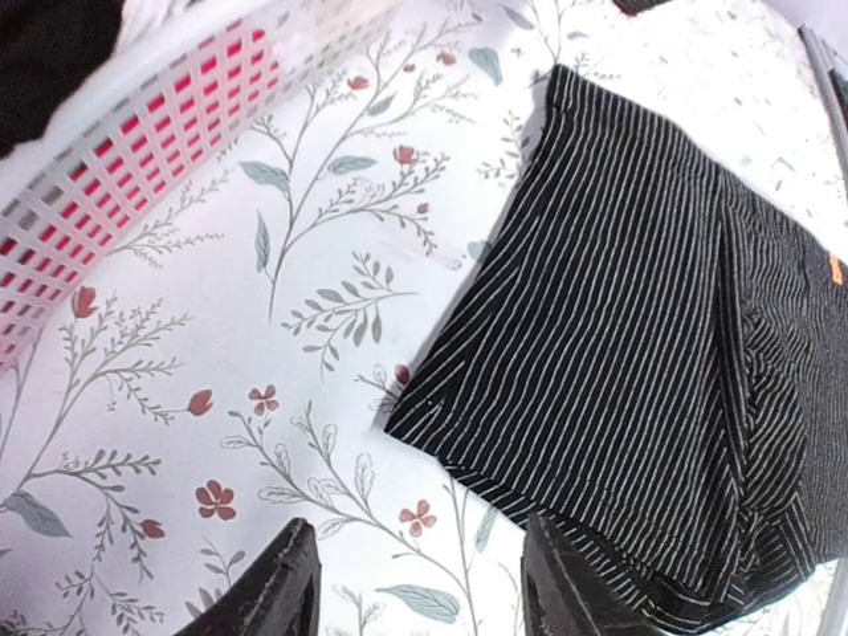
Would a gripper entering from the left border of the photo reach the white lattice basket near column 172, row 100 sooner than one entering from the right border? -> Yes
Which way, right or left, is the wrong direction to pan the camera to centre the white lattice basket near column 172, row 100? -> Right
